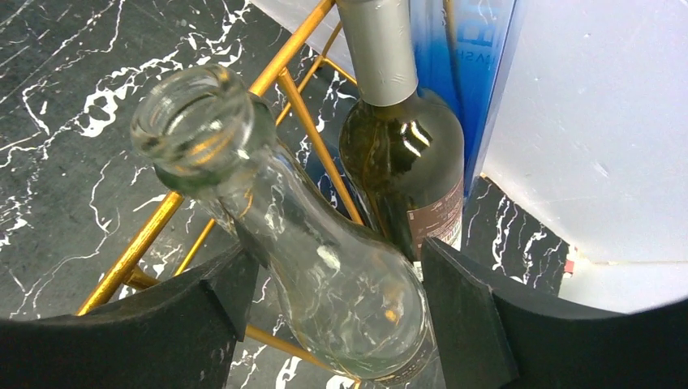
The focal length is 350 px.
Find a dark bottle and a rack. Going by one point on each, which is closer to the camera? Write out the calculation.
Dark bottle: at (402, 134), depth ≈ 17.9 cm
Rack: at (125, 273), depth ≈ 9.6 cm
Comparison: 9.6 < 17.9
Answer: rack
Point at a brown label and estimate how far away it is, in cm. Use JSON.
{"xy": [433, 219], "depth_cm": 21.8}
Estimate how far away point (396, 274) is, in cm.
17.6
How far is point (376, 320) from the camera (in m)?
0.17
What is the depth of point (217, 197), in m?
0.09
